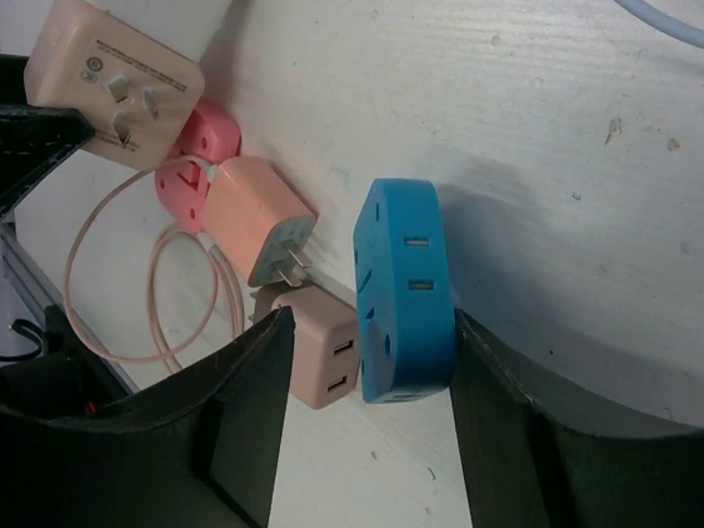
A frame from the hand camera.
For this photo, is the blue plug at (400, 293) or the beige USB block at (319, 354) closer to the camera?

blue plug

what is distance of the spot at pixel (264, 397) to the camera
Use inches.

4.4

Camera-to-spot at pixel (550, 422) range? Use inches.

2.6

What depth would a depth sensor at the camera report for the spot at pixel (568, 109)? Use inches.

5.4

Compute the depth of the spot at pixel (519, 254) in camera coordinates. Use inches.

6.0

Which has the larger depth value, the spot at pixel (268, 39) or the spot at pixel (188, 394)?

spot at pixel (268, 39)

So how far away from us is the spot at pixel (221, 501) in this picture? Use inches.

3.2

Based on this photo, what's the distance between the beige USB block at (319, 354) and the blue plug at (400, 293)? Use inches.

2.9

